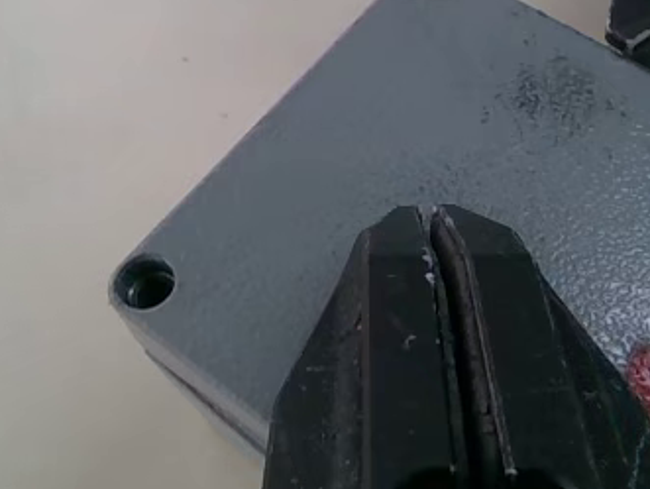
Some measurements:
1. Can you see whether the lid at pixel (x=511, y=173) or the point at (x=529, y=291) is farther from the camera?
The lid at pixel (x=511, y=173)
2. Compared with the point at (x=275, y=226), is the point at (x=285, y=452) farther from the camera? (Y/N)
N
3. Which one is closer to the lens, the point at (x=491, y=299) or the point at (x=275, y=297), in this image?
The point at (x=491, y=299)
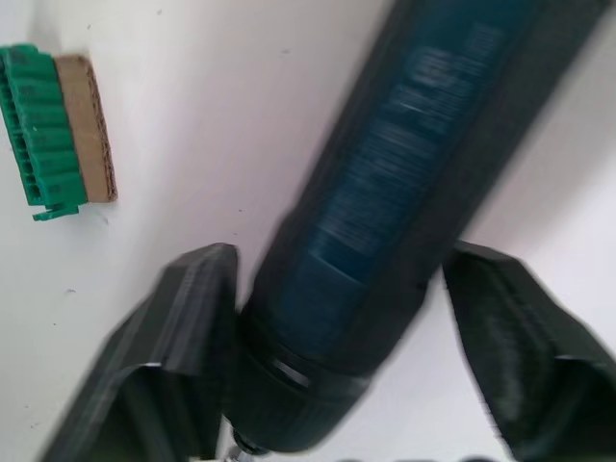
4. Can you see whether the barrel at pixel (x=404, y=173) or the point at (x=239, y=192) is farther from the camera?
The point at (x=239, y=192)
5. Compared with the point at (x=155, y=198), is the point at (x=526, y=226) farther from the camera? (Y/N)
N
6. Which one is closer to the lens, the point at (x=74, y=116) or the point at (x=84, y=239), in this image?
The point at (x=74, y=116)
